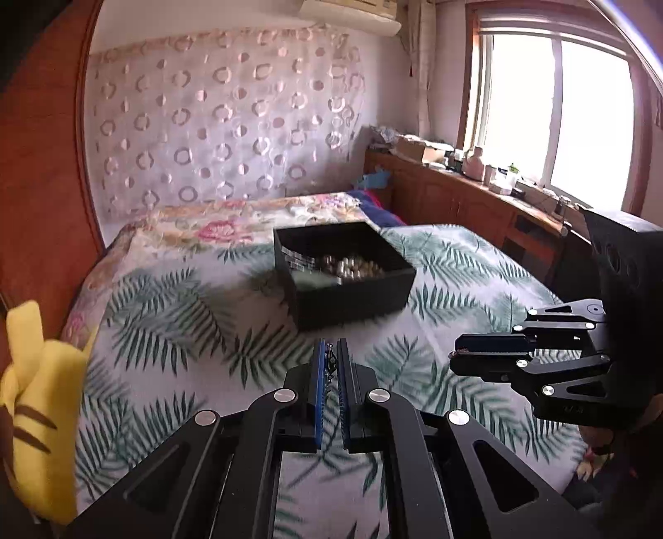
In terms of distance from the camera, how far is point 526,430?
15.5 cm

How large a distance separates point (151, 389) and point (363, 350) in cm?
20.6

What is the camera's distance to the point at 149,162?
144.2 cm

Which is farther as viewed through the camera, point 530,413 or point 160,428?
point 530,413

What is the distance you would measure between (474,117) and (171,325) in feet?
7.534

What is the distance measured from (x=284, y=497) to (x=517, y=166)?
76.84 inches

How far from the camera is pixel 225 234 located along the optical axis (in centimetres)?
104.2

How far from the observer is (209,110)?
1.438m

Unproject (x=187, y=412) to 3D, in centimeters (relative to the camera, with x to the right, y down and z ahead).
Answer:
(-11.7, 10.6, 16.5)

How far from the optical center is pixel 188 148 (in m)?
1.540

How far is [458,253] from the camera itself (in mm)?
414

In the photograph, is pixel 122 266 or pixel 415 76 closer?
pixel 122 266

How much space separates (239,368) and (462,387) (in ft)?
0.677

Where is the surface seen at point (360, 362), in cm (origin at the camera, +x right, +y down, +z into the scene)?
(2.7, 7.3, 22.6)

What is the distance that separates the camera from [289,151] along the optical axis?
1901 millimetres

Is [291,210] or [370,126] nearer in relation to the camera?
[291,210]

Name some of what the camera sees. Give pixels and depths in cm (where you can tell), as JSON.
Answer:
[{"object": "wooden cabinet", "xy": [477, 199], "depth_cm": 127.2}, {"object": "yellow plush toy", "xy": [37, 406]}, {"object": "leaf-print bedspread", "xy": [174, 332], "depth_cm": 23.1}, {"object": "black open box", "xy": [352, 286], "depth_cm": 23.4}]

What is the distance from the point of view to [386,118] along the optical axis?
2.013 metres
